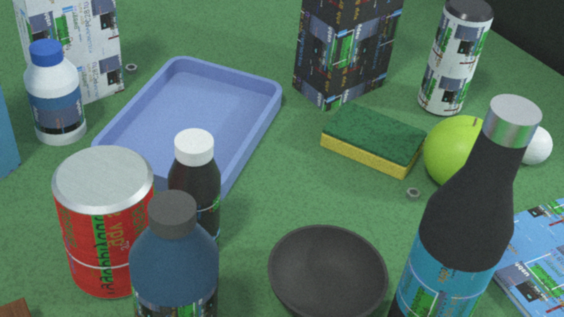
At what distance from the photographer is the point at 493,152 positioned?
0.370 metres

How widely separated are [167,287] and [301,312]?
0.131m

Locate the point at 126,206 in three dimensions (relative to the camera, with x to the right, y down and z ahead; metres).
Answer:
(-0.112, 0.035, 0.446)

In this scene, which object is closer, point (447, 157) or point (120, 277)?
point (120, 277)

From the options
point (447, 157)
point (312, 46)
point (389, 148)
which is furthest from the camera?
point (312, 46)

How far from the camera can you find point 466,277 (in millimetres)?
422

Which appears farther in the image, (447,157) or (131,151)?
(447,157)

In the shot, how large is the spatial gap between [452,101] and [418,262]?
1.070 feet

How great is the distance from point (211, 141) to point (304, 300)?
0.158 m

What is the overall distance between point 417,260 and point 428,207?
0.043m

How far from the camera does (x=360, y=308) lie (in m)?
0.514

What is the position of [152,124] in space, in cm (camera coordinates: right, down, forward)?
(-14.1, -3.7, 67.5)

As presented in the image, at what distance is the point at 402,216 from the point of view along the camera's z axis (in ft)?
2.005

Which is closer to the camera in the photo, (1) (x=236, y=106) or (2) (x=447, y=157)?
(2) (x=447, y=157)

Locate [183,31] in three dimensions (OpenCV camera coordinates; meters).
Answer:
(-0.131, -0.169, 0.827)

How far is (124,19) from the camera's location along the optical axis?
2.746 feet

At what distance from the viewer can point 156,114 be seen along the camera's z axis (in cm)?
69.0

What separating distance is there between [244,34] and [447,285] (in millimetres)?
505

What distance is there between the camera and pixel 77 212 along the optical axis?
0.440m

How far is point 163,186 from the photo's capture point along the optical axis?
1.966 feet

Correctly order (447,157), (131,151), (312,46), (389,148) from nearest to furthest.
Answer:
(131,151)
(447,157)
(389,148)
(312,46)

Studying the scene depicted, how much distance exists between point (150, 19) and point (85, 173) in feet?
1.414

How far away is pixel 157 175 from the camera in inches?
23.31
